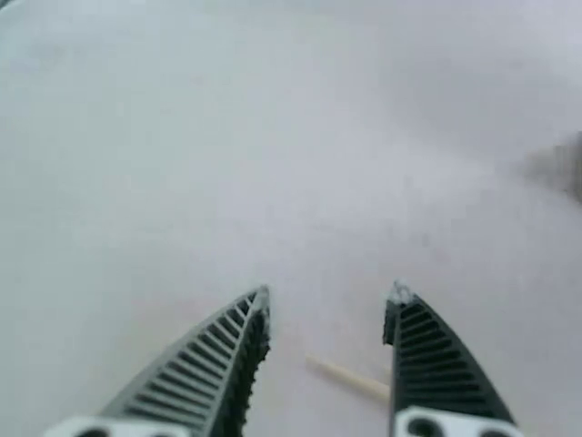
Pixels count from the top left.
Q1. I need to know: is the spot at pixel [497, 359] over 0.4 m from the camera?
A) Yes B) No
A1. B

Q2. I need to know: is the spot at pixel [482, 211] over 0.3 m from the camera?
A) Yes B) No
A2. B

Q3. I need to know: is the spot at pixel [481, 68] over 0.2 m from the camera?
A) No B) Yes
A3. B

